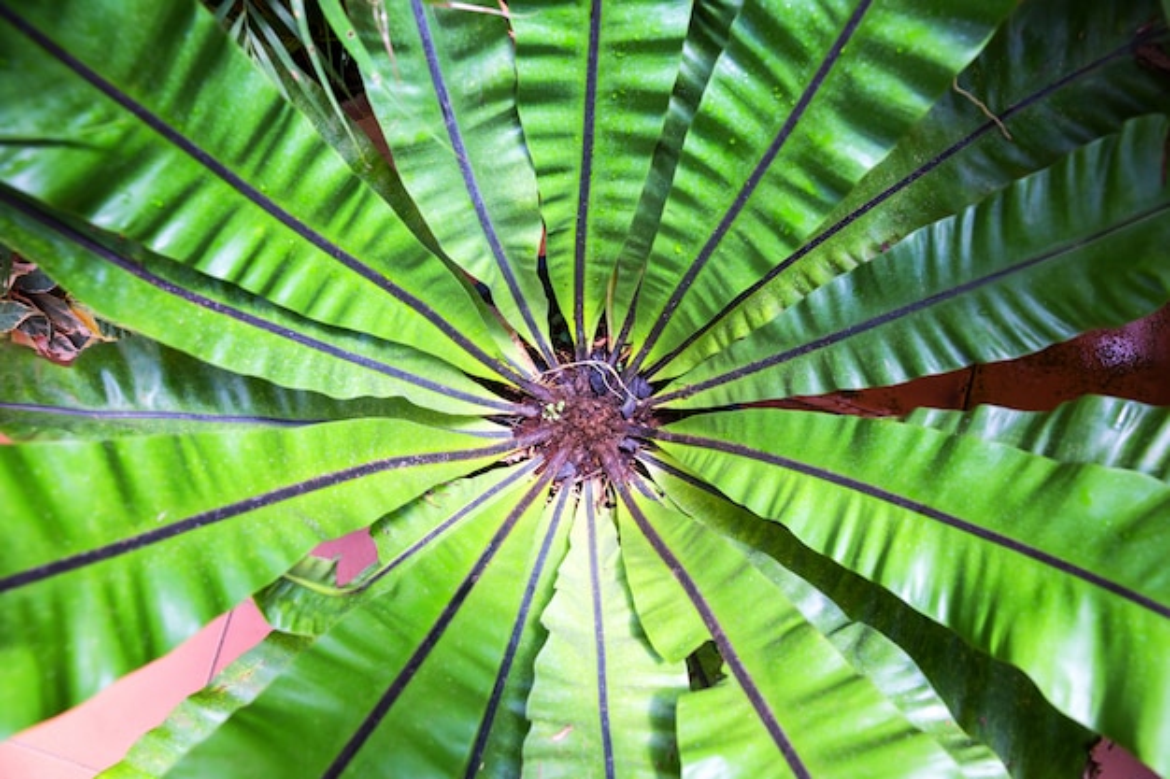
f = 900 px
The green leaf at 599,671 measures 0.12 m across.
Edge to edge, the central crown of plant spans 0.12 m.
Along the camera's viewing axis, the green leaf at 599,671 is 0.71 m out.
